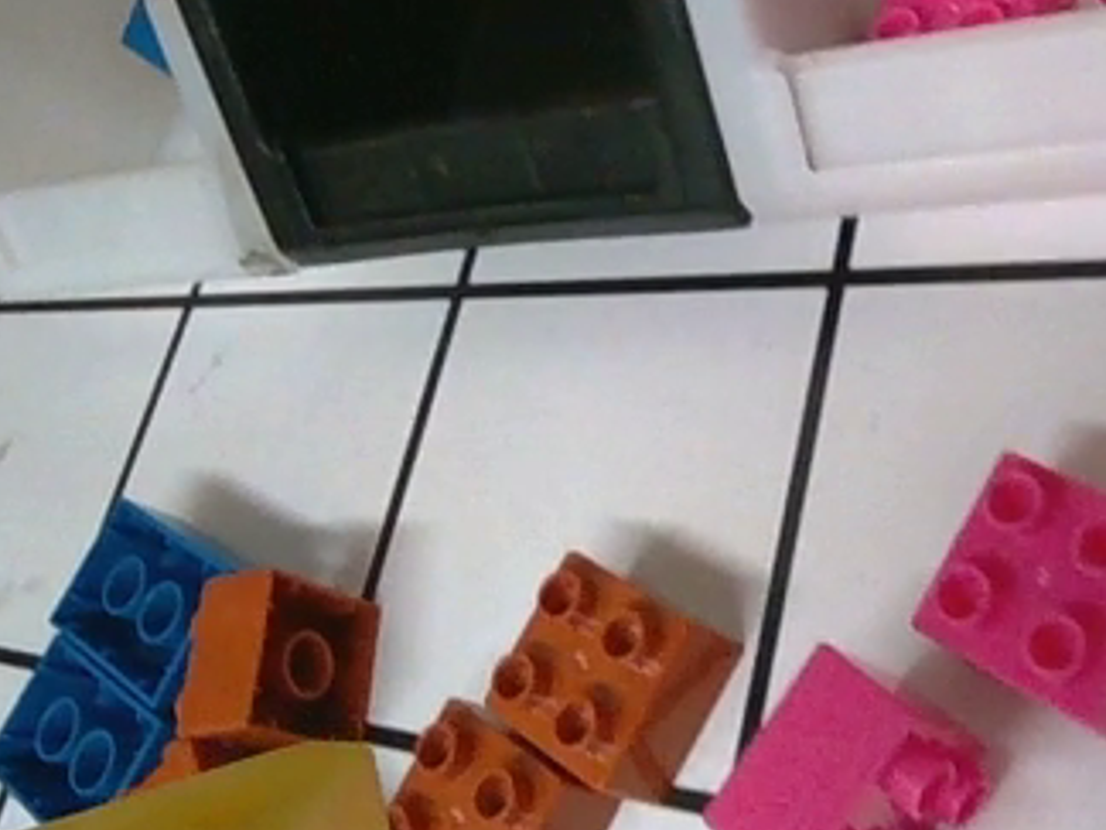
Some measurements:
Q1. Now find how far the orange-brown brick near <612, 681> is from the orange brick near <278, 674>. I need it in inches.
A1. 3 inches.

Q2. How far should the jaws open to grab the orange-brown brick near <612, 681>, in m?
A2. 0.04 meters.

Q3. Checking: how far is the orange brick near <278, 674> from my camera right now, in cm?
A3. 26 centimeters.

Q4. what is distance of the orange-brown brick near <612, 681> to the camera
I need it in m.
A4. 0.23 meters.

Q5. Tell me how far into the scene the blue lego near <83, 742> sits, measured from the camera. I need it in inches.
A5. 11 inches.

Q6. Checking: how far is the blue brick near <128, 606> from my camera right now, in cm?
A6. 30 centimeters.

